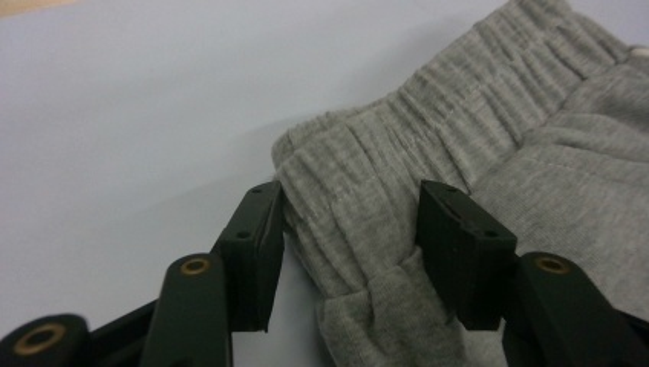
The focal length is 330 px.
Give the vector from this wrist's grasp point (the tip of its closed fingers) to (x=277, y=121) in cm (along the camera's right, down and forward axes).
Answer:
(-3.0, -3.4, 3.0)

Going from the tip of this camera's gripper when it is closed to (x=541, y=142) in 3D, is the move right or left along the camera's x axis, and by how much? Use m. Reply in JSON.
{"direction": "right", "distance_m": 0.077}

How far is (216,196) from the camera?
12.7 centimetres

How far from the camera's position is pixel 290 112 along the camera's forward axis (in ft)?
0.479

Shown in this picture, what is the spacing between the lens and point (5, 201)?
0.375ft

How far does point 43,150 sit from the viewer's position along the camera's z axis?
0.123 meters

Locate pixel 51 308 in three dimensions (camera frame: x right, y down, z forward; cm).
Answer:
(-8.7, 3.9, 10.5)

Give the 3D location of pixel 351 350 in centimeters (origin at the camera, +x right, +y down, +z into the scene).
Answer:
(0.7, 4.4, 8.7)

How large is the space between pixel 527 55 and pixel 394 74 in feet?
0.194

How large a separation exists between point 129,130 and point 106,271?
55 mm

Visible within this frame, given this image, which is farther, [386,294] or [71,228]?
[71,228]

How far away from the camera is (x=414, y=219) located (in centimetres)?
10.3

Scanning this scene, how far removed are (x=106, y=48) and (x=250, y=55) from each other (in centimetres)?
6.2

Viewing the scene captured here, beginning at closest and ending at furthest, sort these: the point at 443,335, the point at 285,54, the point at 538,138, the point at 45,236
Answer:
the point at 443,335 → the point at 45,236 → the point at 538,138 → the point at 285,54

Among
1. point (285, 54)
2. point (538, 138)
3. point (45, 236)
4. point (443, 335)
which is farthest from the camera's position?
point (285, 54)

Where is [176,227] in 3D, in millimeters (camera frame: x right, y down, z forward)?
(-54, 16, 120)

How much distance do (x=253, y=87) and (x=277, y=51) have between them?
0.025 meters

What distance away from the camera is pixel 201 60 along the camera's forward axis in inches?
5.88

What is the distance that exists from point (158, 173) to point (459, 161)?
0.372ft

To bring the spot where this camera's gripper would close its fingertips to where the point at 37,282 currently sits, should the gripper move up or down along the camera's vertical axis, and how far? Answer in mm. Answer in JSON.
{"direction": "down", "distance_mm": 24}

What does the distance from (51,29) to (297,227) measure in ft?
0.469

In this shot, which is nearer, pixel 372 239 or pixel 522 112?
pixel 372 239

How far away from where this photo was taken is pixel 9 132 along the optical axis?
4.85 inches

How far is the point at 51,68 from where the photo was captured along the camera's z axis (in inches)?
5.36

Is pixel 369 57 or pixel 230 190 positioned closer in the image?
pixel 230 190

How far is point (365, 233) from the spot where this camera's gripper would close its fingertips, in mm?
18

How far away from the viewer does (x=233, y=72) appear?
14.9 cm
